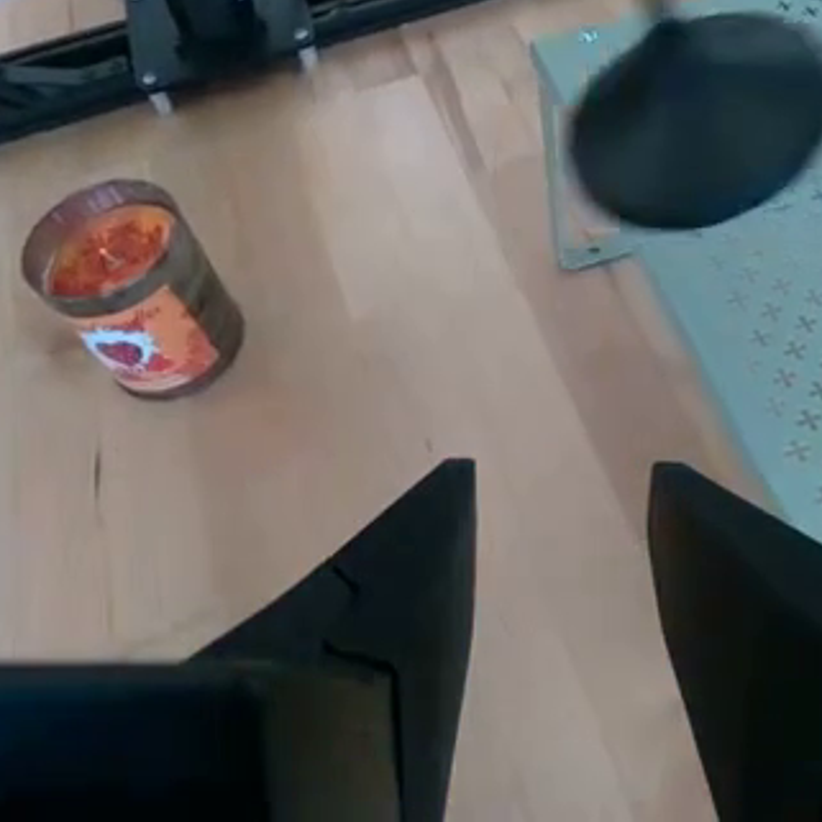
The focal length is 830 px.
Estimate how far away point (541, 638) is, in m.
0.356
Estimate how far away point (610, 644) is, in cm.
35.2
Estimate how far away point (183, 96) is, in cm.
58.1
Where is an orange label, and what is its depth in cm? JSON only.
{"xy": [147, 339], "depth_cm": 39.8}
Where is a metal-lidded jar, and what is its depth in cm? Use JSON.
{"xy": [113, 259], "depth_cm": 38.5}
